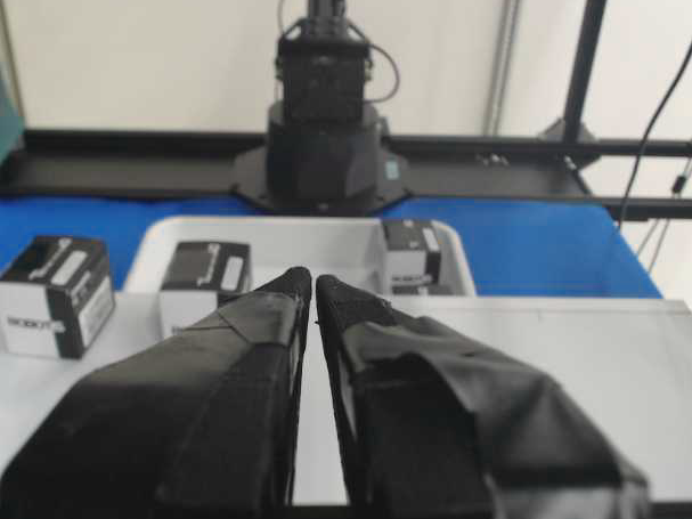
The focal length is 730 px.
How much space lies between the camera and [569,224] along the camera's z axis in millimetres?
740

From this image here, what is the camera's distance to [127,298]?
1.572 ft

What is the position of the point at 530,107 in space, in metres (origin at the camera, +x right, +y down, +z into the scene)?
(0.315, -0.259, 1.240)

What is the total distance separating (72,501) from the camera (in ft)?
0.161

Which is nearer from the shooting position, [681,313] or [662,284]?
[681,313]

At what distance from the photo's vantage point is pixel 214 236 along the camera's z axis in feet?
2.046

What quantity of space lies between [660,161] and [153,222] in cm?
64.4

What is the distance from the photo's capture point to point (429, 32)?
1.169 meters

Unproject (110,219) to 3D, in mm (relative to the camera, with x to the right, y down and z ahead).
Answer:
(-230, -39, 704)

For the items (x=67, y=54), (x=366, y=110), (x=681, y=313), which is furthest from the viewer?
(x=67, y=54)

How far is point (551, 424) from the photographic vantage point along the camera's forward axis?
5.7cm

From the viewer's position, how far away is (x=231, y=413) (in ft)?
0.201

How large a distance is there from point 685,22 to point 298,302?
1281 mm

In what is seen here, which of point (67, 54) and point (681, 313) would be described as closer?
point (681, 313)

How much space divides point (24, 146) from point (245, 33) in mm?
428

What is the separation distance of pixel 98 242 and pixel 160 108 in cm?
79.1

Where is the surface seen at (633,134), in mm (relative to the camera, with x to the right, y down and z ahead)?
(491, -214, 1245)

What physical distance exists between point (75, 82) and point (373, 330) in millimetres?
1204

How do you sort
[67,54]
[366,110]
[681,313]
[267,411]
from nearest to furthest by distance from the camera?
[267,411] < [681,313] < [366,110] < [67,54]

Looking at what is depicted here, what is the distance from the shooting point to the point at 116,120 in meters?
1.190

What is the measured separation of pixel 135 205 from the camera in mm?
733

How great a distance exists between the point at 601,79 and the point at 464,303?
0.884 metres

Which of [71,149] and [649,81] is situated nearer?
[71,149]
